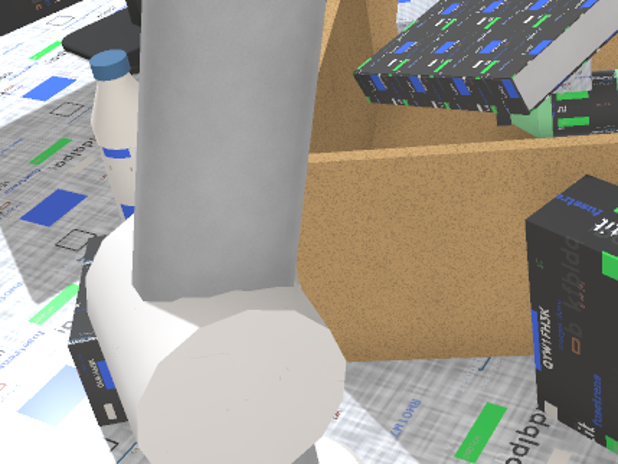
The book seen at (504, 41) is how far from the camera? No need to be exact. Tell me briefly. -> It's about 71cm away.
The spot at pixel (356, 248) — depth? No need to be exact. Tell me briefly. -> 71cm, roughly.
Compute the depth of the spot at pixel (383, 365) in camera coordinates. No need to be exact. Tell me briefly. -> It's 76cm away.
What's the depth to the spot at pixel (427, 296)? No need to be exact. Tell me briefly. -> Roughly 72cm.
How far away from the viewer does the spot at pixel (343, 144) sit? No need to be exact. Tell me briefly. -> Estimated at 86cm.
